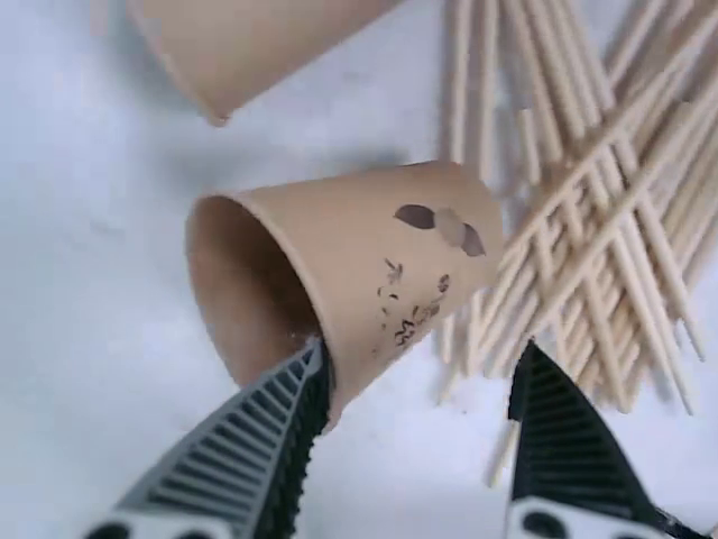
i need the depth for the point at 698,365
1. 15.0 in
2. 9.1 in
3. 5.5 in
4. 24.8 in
2

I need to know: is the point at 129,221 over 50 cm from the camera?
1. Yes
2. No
2

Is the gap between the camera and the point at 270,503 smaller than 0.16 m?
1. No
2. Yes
2

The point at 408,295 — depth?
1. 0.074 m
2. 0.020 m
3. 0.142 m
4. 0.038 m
3

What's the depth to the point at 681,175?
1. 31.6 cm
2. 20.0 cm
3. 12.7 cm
2

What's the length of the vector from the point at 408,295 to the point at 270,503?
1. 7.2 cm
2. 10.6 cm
1

